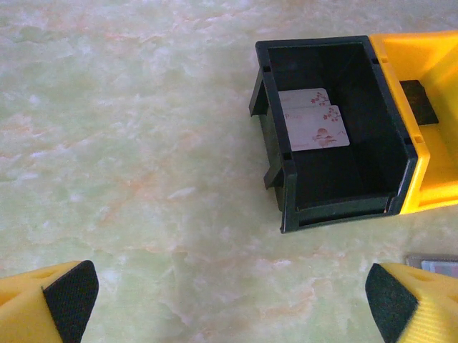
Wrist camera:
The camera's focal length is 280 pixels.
Question: To get the black bin at pixel (336,207) out of the picture by the shortest sideways route, do I slide it left or right?
Answer: Right.

Question: To hide the part of the black bin at pixel (336,207), which half of the photo should you cover, the right or left?
Answer: Right.

